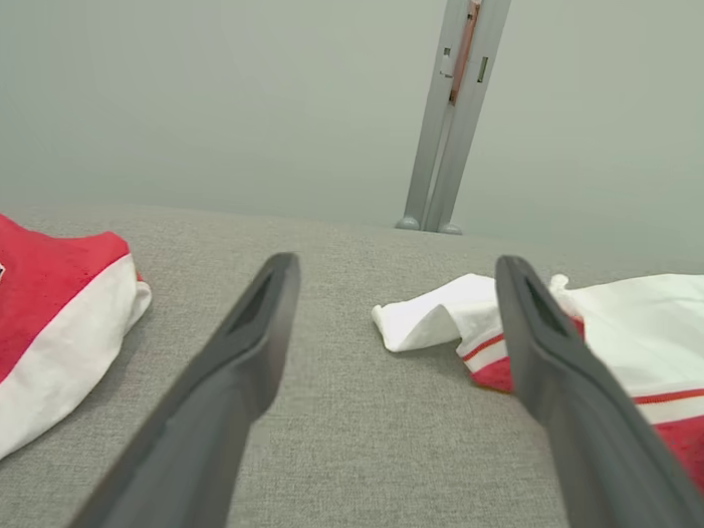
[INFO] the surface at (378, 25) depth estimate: 0.639 m
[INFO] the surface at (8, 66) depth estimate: 0.645 m
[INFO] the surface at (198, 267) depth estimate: 0.360 m
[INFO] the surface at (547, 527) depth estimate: 0.220 m
